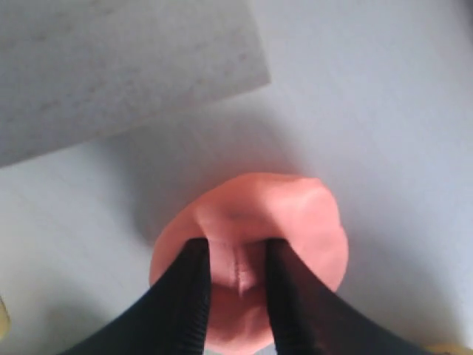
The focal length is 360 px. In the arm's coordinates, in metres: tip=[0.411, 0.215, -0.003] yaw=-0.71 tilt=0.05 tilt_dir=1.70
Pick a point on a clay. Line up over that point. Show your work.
Clay: pixel (295, 214)
Spot straight below the gripper: (240, 265)
Error right in the picture ≈ 0.017 m
Error up in the picture ≈ 0.019 m
Picture right, in the arm's axes = (cos(yaw), sin(yaw)) = (cos(-0.71), sin(-0.71)) = (0.758, -0.652)
Picture up, in the arm's axes = (-sin(yaw), cos(yaw)) = (0.652, 0.758)
Move = error right × picture right + error up × picture up = 0.017 × (0.758, -0.652) + 0.019 × (0.652, 0.758) = (0.025, 0.003) m
Target = tip + move = (0.411, 0.215) + (0.025, 0.003) = (0.436, 0.218) m
Distance to move = √(0.025² + 0.003²) = 0.025 m
Already lined up (within 0.02 m)? 0.025 ≥ 0.02, so no
